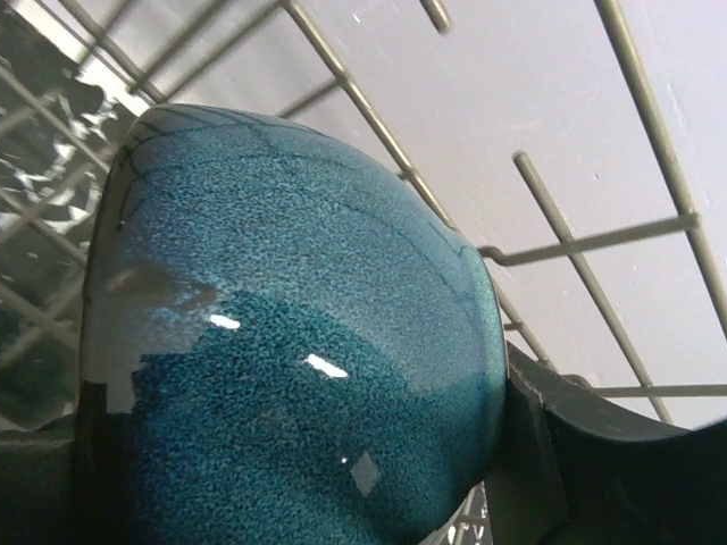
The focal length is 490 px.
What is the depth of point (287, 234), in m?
0.073
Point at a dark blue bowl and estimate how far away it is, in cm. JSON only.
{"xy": [294, 357], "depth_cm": 6.9}
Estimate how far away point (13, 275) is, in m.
0.214
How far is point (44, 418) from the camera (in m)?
0.215
